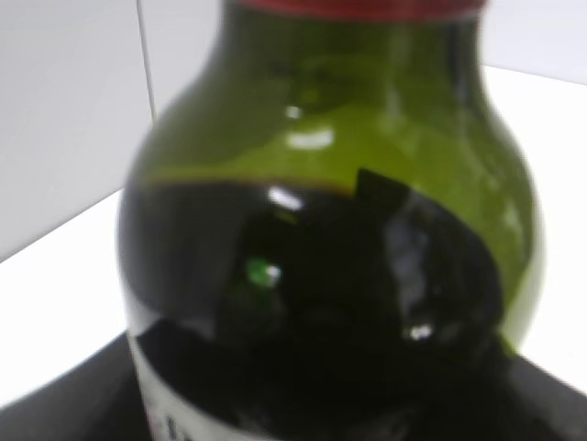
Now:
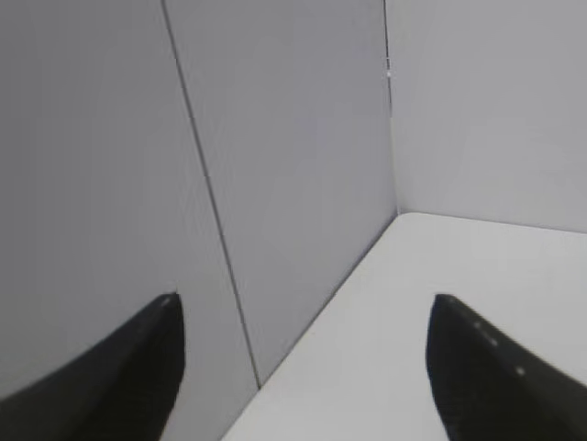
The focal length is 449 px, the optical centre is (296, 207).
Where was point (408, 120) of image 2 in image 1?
out of view
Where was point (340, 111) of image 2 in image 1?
out of view
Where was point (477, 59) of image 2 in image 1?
out of view
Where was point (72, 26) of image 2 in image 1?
out of view
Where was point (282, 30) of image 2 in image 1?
out of view
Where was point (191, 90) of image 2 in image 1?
out of view
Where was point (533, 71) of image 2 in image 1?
out of view
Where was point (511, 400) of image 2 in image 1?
on the gripper
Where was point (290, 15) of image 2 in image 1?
out of view
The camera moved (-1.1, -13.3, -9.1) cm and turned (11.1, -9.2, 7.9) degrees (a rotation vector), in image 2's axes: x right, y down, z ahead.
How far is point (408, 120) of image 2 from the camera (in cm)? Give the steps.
Same point in image 1: out of view, so can't triangulate
Estimated depth ≈ 69.7 cm
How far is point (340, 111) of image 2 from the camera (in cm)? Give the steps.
Same point in image 1: out of view, so can't triangulate
Estimated depth ≈ 56.9 cm
